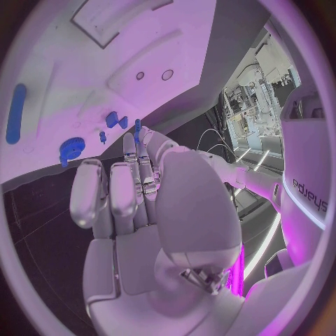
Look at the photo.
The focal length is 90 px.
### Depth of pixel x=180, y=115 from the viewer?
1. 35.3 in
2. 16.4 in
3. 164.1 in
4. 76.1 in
2

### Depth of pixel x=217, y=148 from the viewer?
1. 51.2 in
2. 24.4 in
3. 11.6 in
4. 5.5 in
2

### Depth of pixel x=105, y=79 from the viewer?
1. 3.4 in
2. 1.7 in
1

